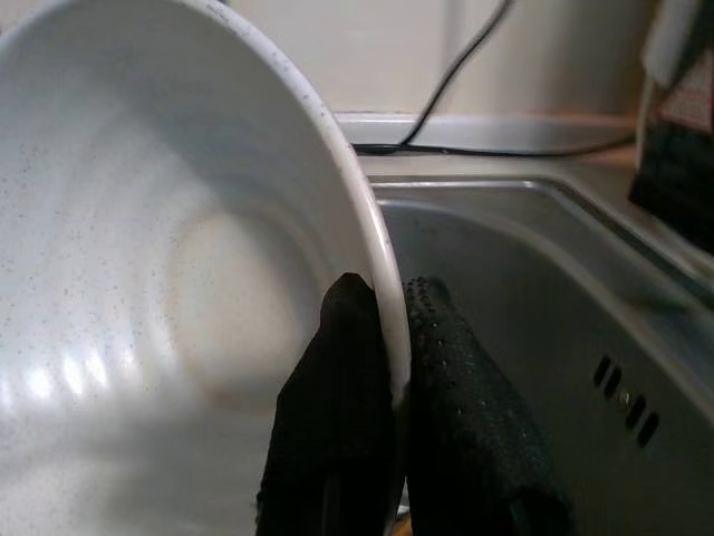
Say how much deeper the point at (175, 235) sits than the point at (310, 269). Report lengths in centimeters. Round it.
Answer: 2 cm
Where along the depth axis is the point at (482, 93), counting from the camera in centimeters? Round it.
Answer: 41 cm
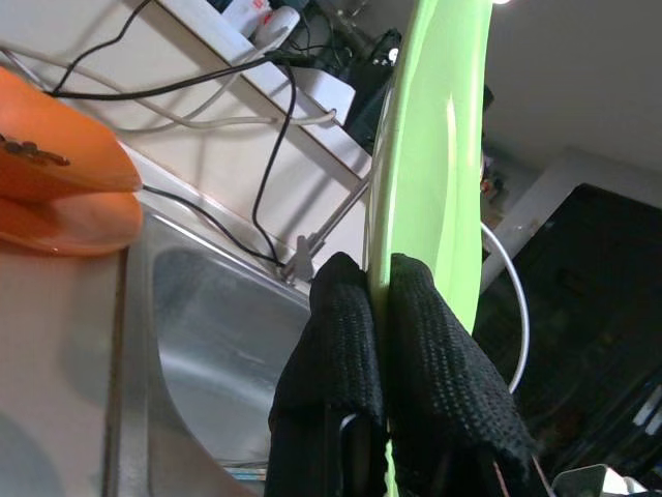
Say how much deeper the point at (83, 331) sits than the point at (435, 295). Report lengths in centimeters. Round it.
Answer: 19 cm
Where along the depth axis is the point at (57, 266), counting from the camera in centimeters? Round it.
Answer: 30 cm
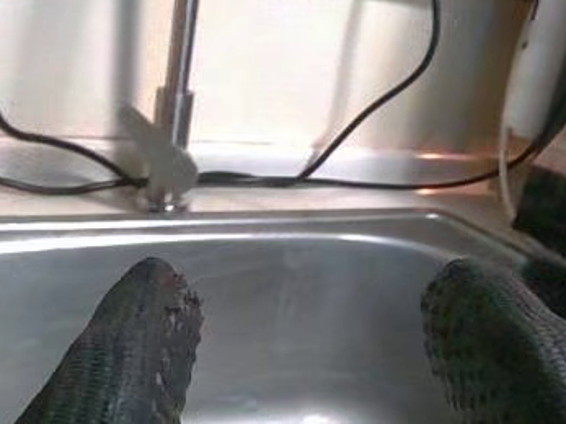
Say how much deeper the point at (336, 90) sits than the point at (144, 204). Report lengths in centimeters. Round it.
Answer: 12 cm
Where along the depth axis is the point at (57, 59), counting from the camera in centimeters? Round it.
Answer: 48 cm
